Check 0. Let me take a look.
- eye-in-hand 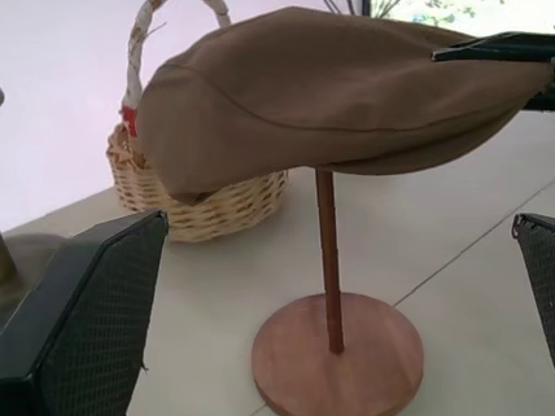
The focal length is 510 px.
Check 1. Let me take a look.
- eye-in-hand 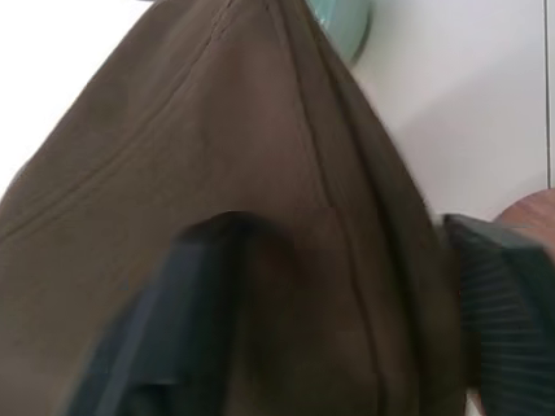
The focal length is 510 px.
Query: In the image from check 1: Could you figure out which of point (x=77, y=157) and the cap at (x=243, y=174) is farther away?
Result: That would be point (x=77, y=157).
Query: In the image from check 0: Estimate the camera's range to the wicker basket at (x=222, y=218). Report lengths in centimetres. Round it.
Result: It's roughly 55 centimeters from the lens.
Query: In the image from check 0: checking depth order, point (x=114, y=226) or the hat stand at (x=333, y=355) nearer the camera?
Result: Should be point (x=114, y=226).
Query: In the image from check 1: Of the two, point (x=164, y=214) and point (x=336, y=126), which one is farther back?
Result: point (x=164, y=214)
